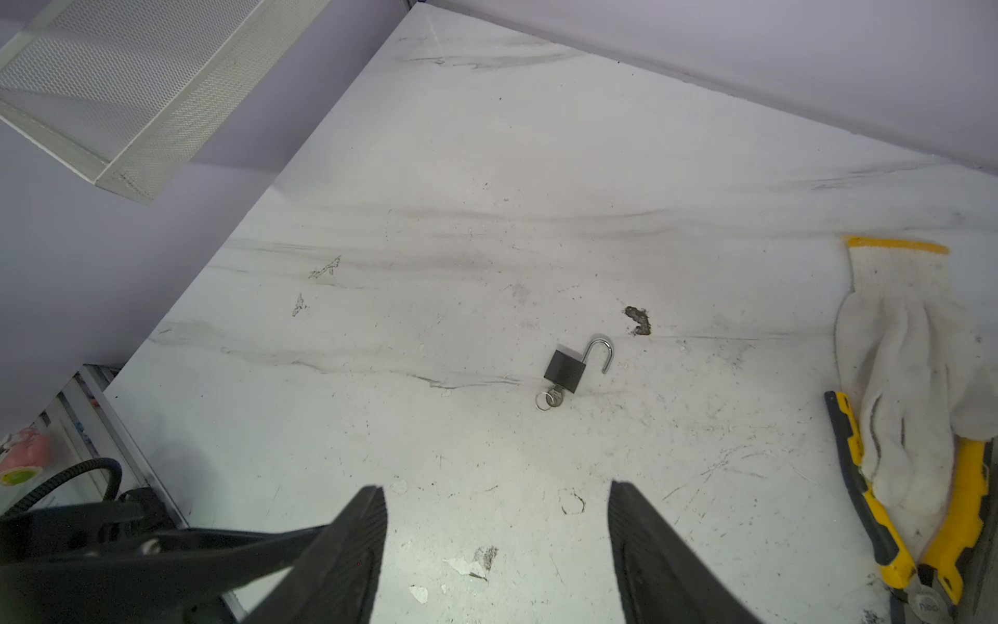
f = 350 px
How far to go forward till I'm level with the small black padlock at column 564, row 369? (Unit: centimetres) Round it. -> 21
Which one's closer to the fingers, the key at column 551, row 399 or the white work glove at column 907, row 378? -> key
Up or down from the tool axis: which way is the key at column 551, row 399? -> down
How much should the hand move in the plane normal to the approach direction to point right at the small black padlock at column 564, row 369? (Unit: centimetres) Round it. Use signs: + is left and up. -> [-7, -12]
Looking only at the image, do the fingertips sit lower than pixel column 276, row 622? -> no
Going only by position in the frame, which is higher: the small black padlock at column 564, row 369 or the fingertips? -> the small black padlock at column 564, row 369
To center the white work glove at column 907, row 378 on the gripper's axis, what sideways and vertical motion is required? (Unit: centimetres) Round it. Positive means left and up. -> [-33, -8]
